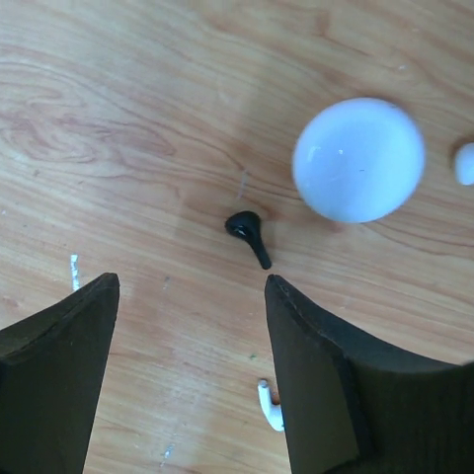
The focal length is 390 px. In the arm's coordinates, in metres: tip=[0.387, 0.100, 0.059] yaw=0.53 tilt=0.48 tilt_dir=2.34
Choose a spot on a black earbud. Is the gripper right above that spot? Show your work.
Black earbud: pixel (244, 224)
Where the gripper would land: (205, 240)
Gap right in the image ≈ 0.020 m
Gap up in the image ≈ 0.012 m
Image right, in the arm's axes = (cos(yaw), sin(yaw)) = (cos(0.53), sin(0.53)) = (0.863, 0.506)
Image up, in the arm's axes = (-sin(yaw), cos(yaw)) = (-0.506, 0.863)
Move = gap right · image right + gap up · image up = 0.020 · (0.863, 0.506) + 0.012 · (-0.506, 0.863) = (0.011, 0.020) m
Goal = tip + move = (0.387, 0.100) + (0.011, 0.020) = (0.398, 0.120) m
Distance to move = √(0.011² + 0.020²) = 0.023 m
Lined up (within 0.02 m)? 0.023 ≥ 0.02, so no
